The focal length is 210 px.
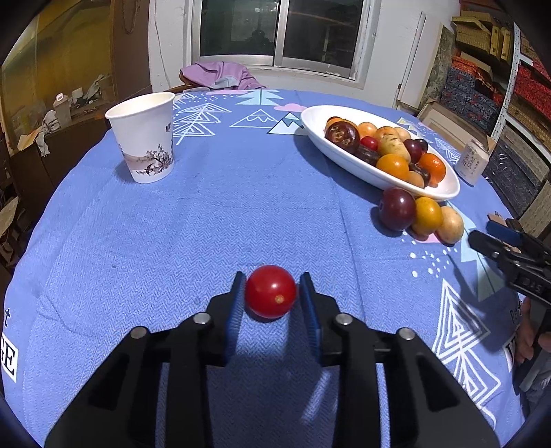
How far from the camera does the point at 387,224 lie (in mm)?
167

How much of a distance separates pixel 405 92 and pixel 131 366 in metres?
1.758

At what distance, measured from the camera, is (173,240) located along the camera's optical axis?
14.9 centimetres

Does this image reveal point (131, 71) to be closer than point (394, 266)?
No

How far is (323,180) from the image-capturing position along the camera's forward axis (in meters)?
0.218

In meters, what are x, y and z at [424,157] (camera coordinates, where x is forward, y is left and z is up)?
(0.225, -0.210, 0.096)

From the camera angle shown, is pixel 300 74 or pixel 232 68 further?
pixel 300 74

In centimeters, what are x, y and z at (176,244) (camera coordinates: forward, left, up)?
(14.7, 7.1, -1.3)

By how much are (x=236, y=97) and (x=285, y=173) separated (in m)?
0.310

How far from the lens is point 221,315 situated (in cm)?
7.8

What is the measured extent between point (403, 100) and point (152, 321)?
174.3cm

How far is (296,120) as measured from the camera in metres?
0.334

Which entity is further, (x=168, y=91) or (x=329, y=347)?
(x=168, y=91)

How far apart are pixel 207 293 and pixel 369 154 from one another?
21.0 cm

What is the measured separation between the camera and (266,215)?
176mm

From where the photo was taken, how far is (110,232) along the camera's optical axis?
14.2cm

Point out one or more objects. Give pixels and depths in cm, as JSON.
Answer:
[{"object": "red cherry tomato", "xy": [270, 291], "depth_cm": 10.4}, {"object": "paper cup", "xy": [145, 136], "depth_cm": 15.5}]

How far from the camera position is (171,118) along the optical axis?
17.0 centimetres
